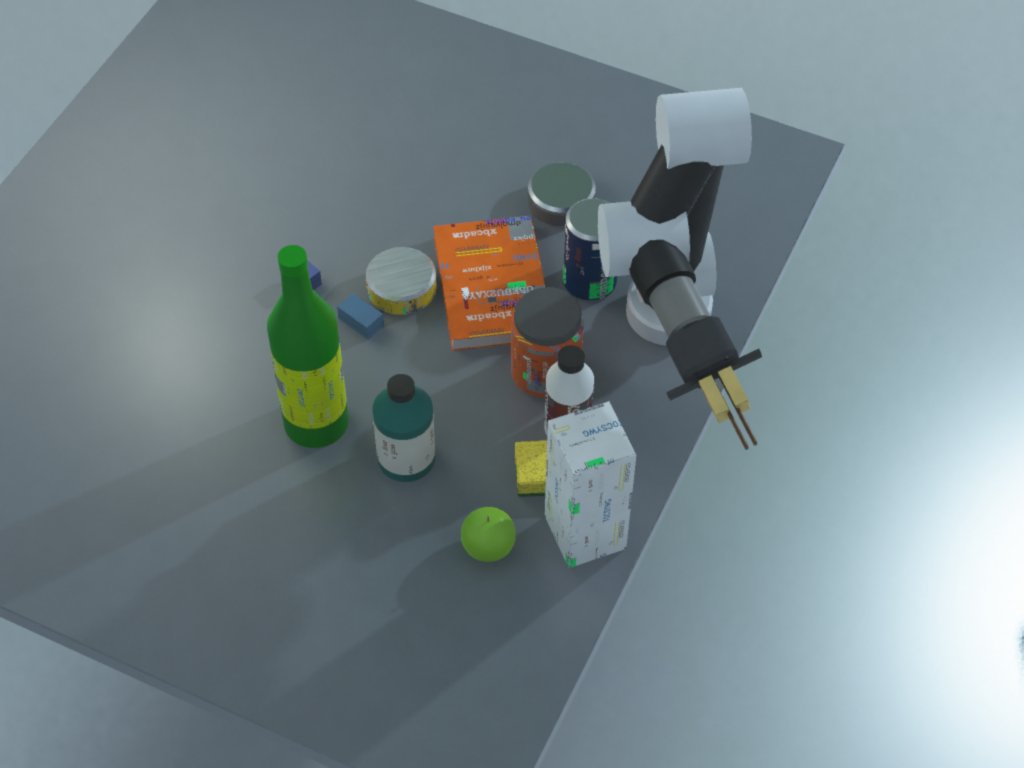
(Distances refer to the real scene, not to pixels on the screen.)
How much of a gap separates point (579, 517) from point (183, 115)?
2.806 ft

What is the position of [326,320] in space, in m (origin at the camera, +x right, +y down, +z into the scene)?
(-0.199, -0.068, 1.955)

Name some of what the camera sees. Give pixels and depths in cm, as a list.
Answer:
- jar (542, 335): 205.6 cm
- bottle (404, 430): 199.6 cm

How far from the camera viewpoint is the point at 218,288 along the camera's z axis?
2.240 meters

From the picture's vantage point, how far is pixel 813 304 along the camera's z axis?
9.834 ft

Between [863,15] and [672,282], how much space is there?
1.702 metres

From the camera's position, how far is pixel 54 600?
198.7 centimetres

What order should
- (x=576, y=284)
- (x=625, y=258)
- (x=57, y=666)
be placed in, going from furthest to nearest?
(x=57, y=666)
(x=576, y=284)
(x=625, y=258)

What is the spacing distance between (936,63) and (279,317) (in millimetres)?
1794

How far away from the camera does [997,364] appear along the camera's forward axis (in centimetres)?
292.8

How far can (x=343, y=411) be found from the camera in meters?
2.086

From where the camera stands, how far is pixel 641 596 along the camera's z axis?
2678 millimetres

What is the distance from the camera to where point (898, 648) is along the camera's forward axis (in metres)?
2.631

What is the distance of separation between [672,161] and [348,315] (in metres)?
0.505

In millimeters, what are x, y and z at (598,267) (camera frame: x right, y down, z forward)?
(103, -139, 2175)

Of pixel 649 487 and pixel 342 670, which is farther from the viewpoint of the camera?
pixel 649 487

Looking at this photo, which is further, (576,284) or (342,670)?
(576,284)

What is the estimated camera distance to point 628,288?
7.360ft
